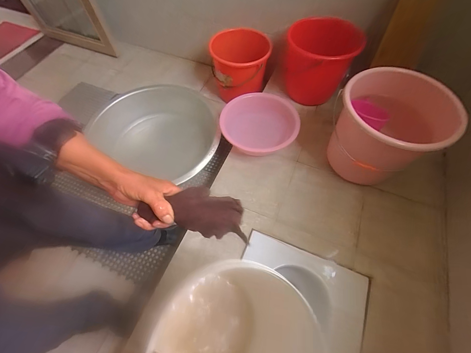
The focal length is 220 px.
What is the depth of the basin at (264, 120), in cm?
96.6
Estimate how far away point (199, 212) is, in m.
0.311
